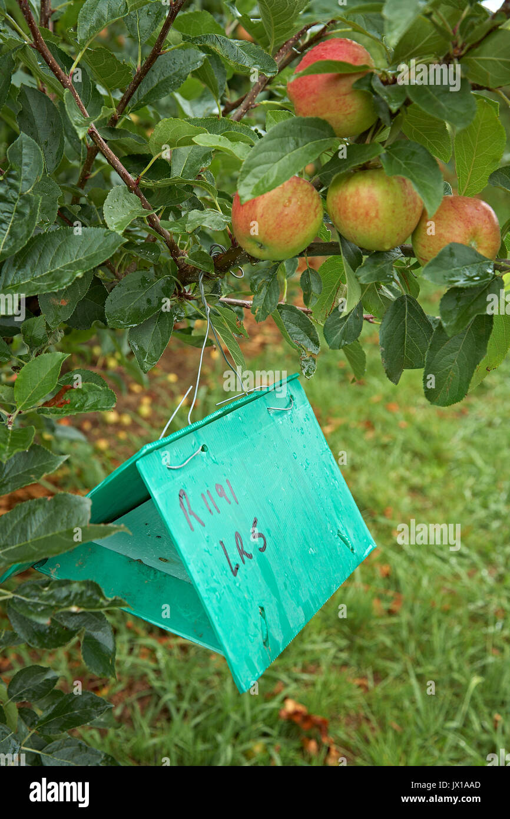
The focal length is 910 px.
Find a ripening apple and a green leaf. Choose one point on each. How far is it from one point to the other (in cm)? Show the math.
Ripening apple: at (335, 89), depth: about 62.7 cm
Green leaf: at (61, 598), depth: about 62.3 cm
Gap in the image plane: about 39.9 cm
Depth gap = 62.7 - 62.3 = 0.4 cm
Straight-line distance = sqrt(gap in the image plane^2 + depth gap^2) = sqrt(39.9^2 + 0.4^2) = 39.9 cm
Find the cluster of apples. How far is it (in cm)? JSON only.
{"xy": [354, 191], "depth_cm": 64.4}
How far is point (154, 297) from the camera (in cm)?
78.7
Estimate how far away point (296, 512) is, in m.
0.82
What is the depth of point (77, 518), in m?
0.61
